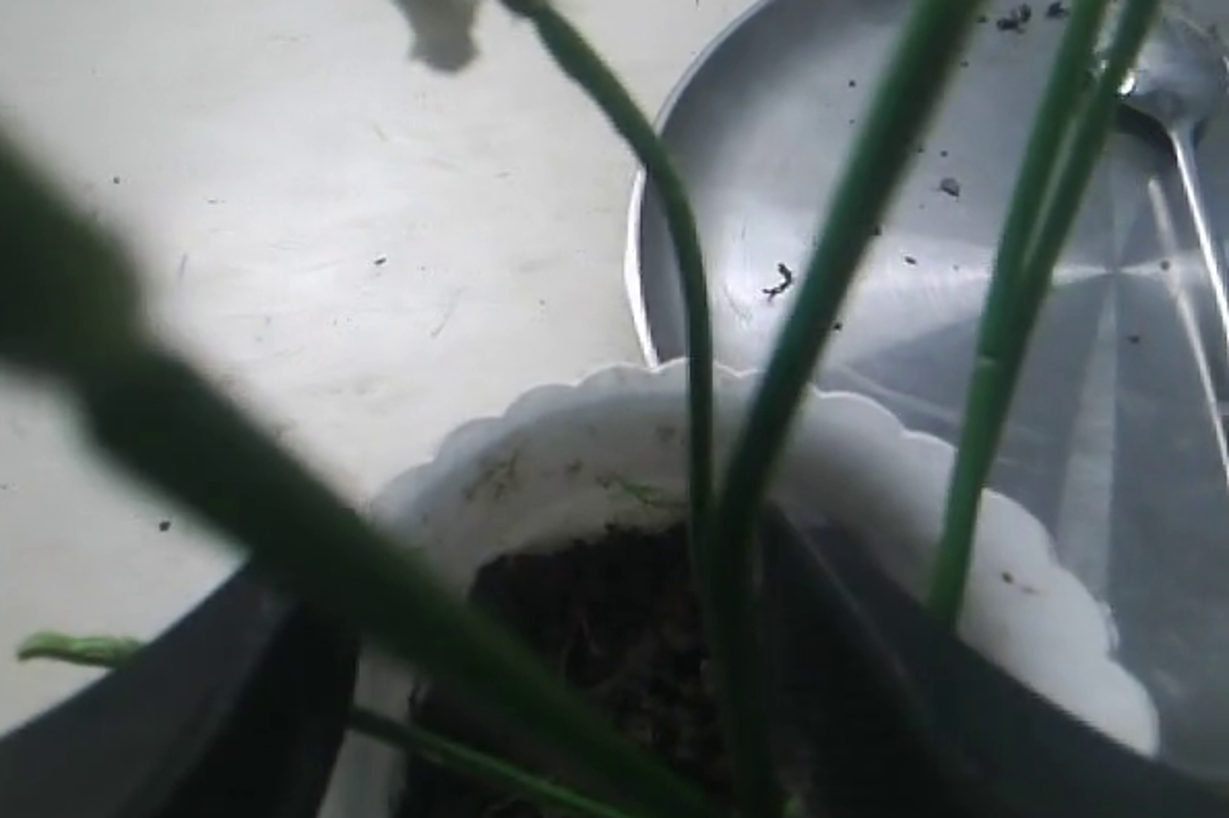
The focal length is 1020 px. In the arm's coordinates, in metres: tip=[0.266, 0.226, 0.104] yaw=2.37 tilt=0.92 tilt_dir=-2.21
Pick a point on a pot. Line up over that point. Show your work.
Pot: pixel (589, 434)
Going straight down, the gripper lands at: (645, 735)
Gap right in the picture ≈ -0.002 m
Gap up in the picture ≈ 0.038 m
Picture right, in the arm's axes = (cos(yaw), sin(yaw)) = (cos(2.37), sin(2.37)) = (-0.717, 0.697)
Picture up, in the arm's axes = (-sin(yaw), cos(yaw)) = (-0.697, -0.717)
Move = gap right × picture right + gap up × picture up = -0.002 × (-0.717, 0.697) + 0.038 × (-0.697, -0.717) = (-0.025, -0.029) m
New position = tip + move = (0.266, 0.226) + (-0.025, -0.029) = (0.241, 0.197) m
Length of the move = √((-0.025)² + (-0.029)²) = 0.038 m
Lined up before the move (within 0.02 m)? 0.038 ≥ 0.02, so no
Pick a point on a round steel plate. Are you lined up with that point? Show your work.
Round steel plate: pixel (837, 164)
Going straight down, the gripper lands at: (645, 735)
Gap right in the picture ≈ 0.063 m
Gap up in the picture ≈ 0.156 m
Picture right, in the arm's axes = (cos(yaw), sin(yaw)) = (cos(2.37), sin(2.37)) = (-0.717, 0.697)
Picture up, in the arm's axes = (-sin(yaw), cos(yaw)) = (-0.697, -0.717)
Move = gap right × picture right + gap up × picture up = 0.063 × (-0.717, 0.697) + 0.156 × (-0.697, -0.717) = (-0.154, -0.068) m
New position = tip + move = (0.266, 0.226) + (-0.154, -0.068) = (0.112, 0.158) m
Length of the move = √((-0.154)² + (-0.068)²) = 0.168 m
Lined up (within 0.02 m)? 0.168 ≥ 0.02, so no
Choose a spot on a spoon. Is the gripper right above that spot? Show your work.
Spoon: pixel (1188, 124)
Going straight down, the gripper lands at: (645, 735)
Gap right in the picture ≈ 0.160 m
Gap up in the picture ≈ 0.158 m
Picture right, in the arm's axes = (cos(yaw), sin(yaw)) = (cos(2.37), sin(2.37)) = (-0.717, 0.697)
Picture up, in the arm's axes = (-sin(yaw), cos(yaw)) = (-0.697, -0.717)
Move = gap right × picture right + gap up × picture up = 0.160 × (-0.717, 0.697) + 0.158 × (-0.697, -0.717) = (-0.225, -0.002) m
New position = tip + move = (0.266, 0.226) + (-0.225, -0.002) = (0.041, 0.224) m
Length of the move = √((-0.225)² + (-0.002)²) = 0.225 m
Lined up (within 0.02 m)? 0.225 ≥ 0.02, so no
